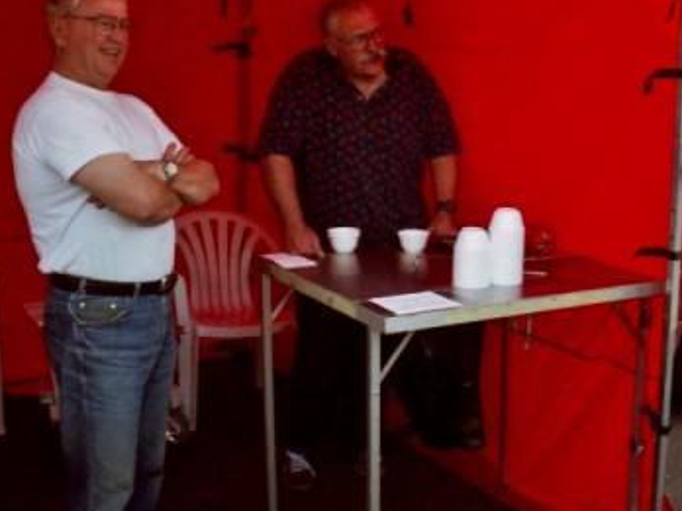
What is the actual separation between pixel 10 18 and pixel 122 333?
261cm

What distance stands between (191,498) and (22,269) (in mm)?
1616

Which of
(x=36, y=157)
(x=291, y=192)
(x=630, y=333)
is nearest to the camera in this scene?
(x=36, y=157)

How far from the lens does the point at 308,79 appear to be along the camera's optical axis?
154 inches

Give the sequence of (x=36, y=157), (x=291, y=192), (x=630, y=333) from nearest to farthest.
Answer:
(x=36, y=157) → (x=630, y=333) → (x=291, y=192)

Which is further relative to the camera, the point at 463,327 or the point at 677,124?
the point at 463,327

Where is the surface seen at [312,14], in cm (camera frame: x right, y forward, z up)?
(-13, 512, 118)

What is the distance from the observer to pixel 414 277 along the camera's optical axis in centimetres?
325

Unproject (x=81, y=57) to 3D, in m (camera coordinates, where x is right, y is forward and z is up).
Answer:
(-0.62, 2.68, 0.49)

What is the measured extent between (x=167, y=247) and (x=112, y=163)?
32 cm

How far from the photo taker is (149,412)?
2934mm

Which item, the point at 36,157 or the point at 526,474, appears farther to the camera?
the point at 526,474

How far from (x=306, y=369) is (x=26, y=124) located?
5.78 feet

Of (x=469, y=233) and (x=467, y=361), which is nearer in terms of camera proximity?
(x=469, y=233)

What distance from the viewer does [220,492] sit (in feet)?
13.4

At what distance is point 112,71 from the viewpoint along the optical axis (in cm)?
276

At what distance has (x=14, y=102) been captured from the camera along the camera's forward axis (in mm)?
4969

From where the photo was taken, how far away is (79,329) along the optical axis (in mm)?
2716

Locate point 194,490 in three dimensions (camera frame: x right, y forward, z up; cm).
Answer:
(-54, 411, -89)

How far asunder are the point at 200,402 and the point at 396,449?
110cm

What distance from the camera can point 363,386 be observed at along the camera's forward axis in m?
4.20

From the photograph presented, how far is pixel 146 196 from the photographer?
2.60 m

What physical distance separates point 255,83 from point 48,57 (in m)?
0.95
